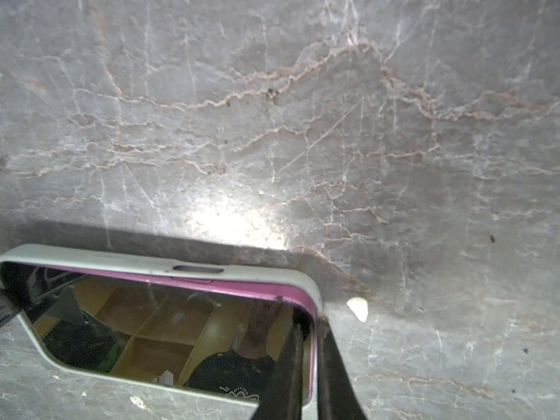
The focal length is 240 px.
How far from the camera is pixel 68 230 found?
0.419 feet

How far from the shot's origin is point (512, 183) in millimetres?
73

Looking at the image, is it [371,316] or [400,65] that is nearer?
[400,65]

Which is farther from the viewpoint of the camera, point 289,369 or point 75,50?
point 75,50

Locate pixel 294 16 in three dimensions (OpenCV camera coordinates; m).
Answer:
(0.005, -0.057, 0.073)

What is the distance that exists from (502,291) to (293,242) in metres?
0.09

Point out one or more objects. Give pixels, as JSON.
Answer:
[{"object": "pale grey phone case", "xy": [110, 257]}]

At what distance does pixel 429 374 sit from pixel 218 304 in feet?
0.34

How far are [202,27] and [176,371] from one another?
145mm

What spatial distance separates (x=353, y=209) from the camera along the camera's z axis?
0.09m

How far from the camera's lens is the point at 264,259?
4.23 inches

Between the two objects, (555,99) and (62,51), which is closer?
(555,99)

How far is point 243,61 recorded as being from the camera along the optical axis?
0.268 ft

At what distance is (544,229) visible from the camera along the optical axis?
0.246 ft

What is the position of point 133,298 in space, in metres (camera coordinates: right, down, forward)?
(-0.070, 0.040, 0.126)

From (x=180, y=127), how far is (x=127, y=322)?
0.318 feet

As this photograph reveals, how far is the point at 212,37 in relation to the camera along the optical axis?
8.2cm

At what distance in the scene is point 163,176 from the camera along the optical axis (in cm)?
10.5
